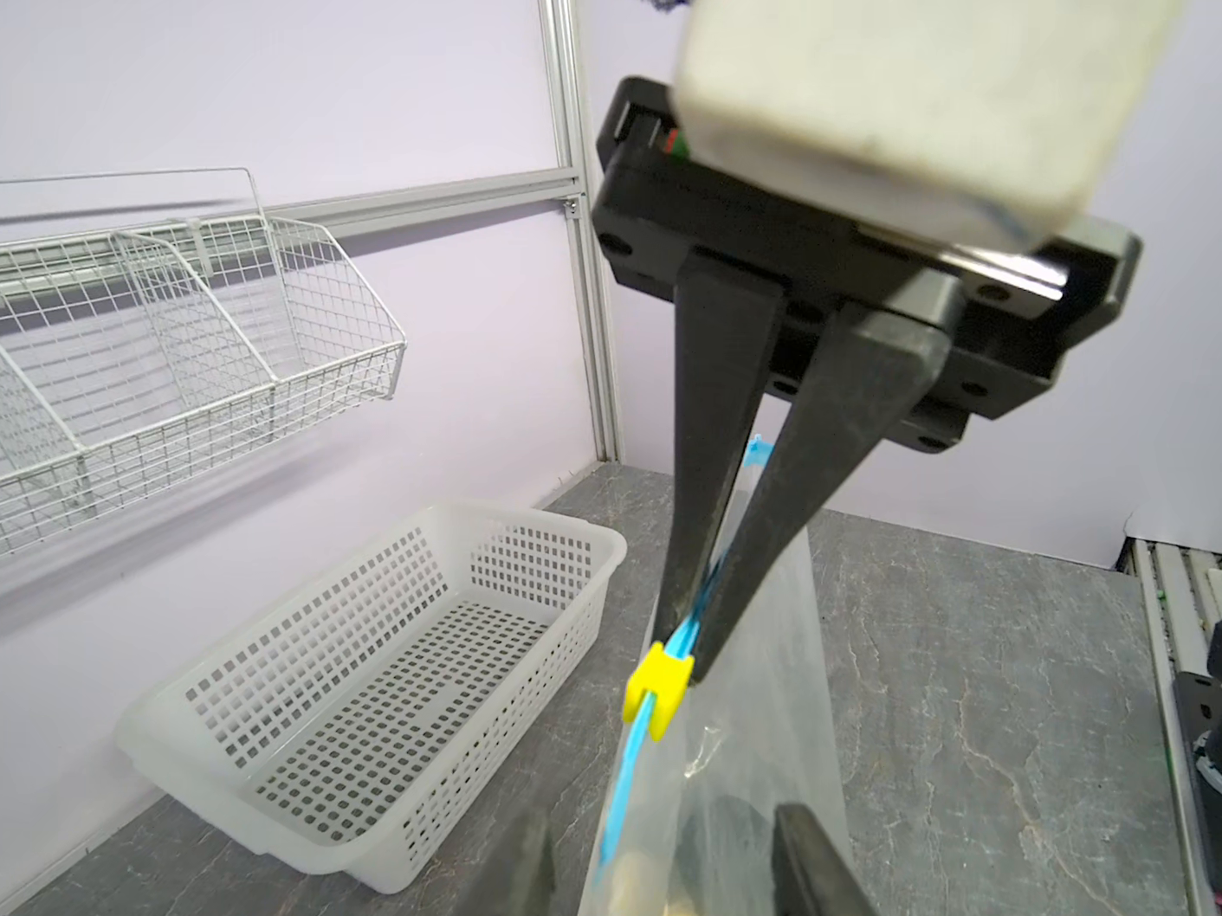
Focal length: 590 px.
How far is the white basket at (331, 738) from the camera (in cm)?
51.1
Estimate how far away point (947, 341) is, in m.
0.104
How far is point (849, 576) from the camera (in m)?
0.661
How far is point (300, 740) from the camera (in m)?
0.519
